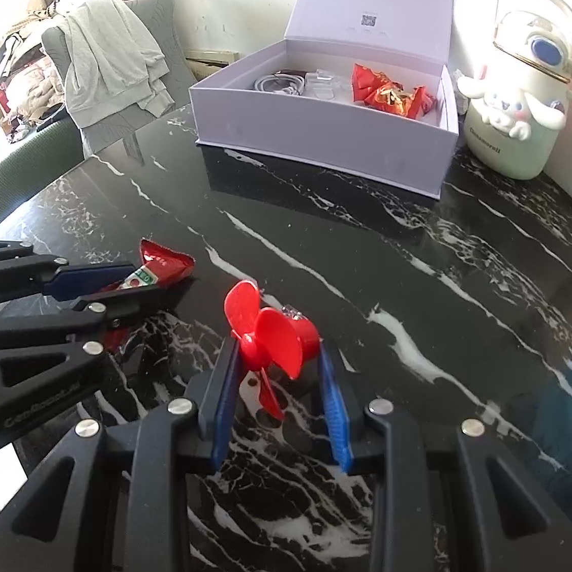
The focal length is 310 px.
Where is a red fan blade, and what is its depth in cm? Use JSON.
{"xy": [241, 306], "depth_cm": 12.0}
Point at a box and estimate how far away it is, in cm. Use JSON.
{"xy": [374, 3], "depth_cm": 30.4}
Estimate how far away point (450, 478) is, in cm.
5.8
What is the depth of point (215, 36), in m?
0.829
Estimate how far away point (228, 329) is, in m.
0.163
